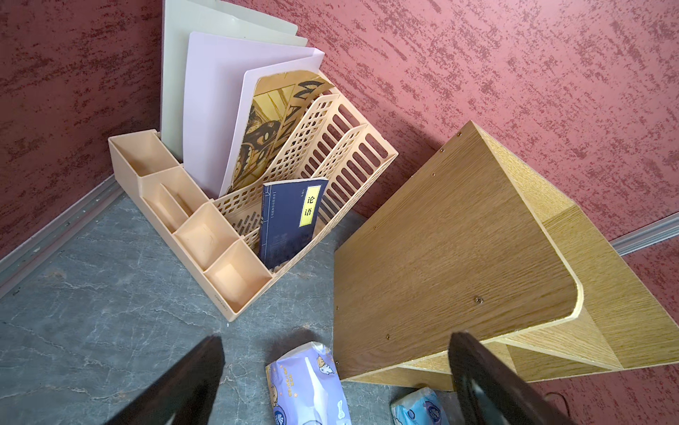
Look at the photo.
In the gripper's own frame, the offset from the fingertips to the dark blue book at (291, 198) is 3 inches left, 4 inches down and 13 inches forward.
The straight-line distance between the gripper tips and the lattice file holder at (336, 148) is 15 inches.
